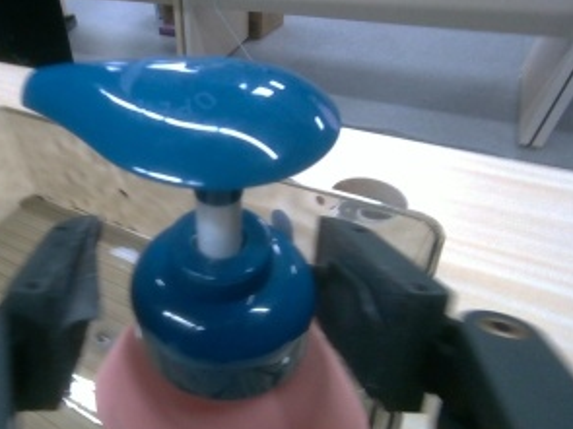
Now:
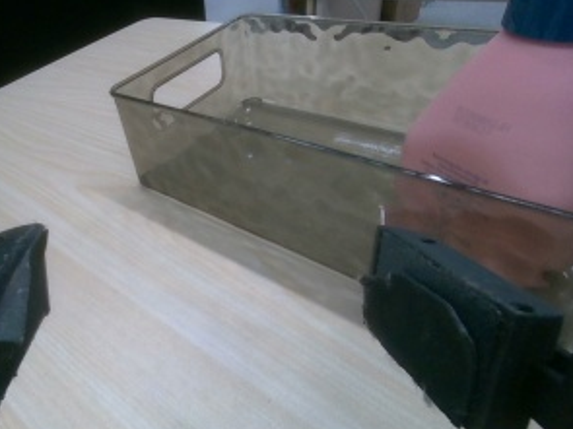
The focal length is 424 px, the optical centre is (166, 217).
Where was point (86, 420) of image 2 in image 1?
out of view
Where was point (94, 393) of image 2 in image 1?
out of view
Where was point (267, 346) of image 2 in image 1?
out of view
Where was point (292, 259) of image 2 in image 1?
out of view
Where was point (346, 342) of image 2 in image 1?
out of view
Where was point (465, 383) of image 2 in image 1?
on the gripper
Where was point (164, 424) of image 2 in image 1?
out of view
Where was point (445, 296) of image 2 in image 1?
on the gripper
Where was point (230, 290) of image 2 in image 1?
out of view
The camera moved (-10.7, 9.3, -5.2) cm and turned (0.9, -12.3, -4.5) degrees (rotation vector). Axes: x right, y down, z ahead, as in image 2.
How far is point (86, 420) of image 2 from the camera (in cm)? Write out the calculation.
Same point in image 1: out of view, so can't triangulate
Depth by eye ≈ 19.4 cm
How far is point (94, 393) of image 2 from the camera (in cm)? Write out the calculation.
Same point in image 1: out of view, so can't triangulate
Depth by eye ≈ 20.4 cm
